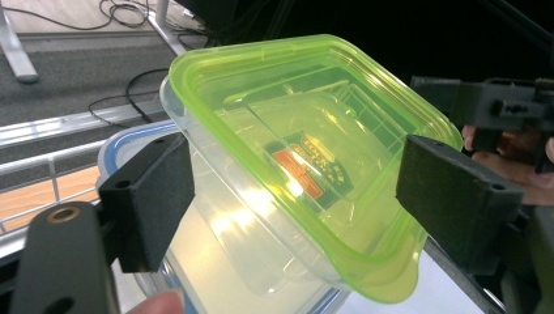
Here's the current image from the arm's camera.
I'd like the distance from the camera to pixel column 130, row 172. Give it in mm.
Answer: 75
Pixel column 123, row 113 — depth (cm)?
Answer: 120.1
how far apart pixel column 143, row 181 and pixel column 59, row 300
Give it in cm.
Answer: 3.0
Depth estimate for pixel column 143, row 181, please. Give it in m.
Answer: 0.071
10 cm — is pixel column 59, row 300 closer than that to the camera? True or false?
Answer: true
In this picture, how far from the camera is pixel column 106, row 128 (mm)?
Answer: 1117
